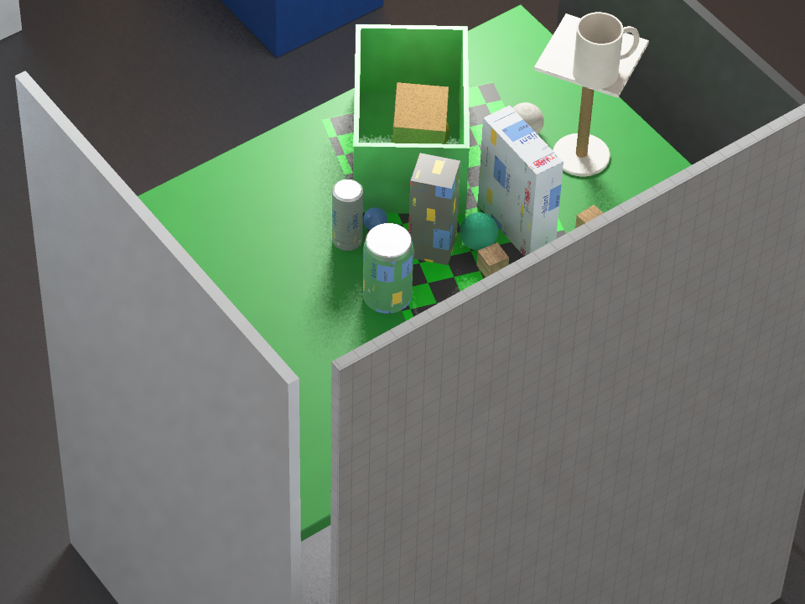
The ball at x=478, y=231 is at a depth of 16 feet.
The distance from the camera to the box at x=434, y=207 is 16 feet.
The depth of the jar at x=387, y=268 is 15 feet.
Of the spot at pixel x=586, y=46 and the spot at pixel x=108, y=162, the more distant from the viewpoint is the spot at pixel x=108, y=162.
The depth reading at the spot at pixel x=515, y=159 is 16 feet.
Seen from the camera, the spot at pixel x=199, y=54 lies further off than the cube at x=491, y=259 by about 5 feet.
